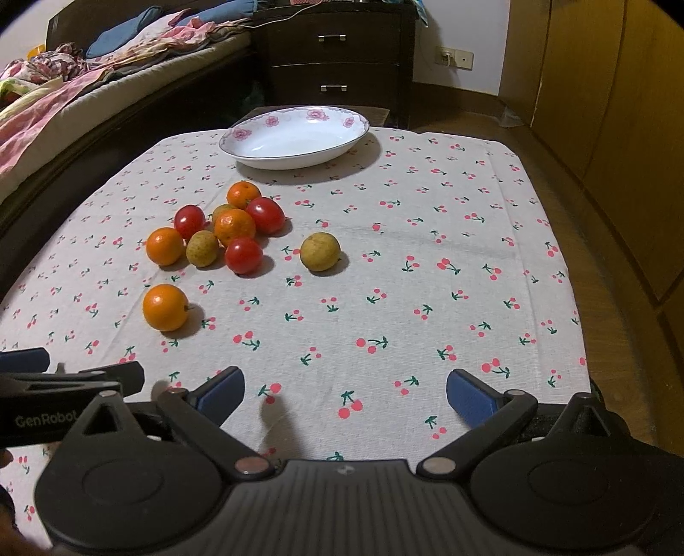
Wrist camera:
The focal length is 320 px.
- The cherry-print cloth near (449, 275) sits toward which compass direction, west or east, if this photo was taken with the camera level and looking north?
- East.
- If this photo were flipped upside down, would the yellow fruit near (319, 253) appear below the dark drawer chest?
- No.
